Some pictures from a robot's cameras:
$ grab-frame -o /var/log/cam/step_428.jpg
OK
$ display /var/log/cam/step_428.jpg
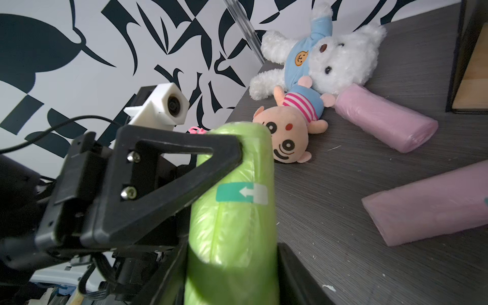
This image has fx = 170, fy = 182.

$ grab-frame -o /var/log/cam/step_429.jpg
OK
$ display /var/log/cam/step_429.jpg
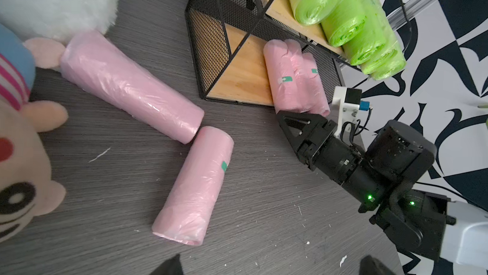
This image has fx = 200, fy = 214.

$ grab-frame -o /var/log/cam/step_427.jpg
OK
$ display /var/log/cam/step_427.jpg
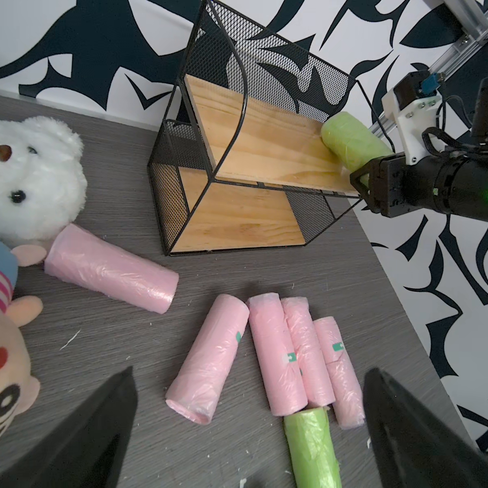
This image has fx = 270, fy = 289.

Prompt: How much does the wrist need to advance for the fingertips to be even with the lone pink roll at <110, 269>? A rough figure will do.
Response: To be level with the lone pink roll at <110, 269>, the gripper must still advance 8 in.

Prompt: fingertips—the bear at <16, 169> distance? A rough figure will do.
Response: Distance from the fingertips to the bear at <16, 169>: 11 in.

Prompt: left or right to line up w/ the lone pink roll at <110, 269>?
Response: To reach the lone pink roll at <110, 269>, the hand has to go left.

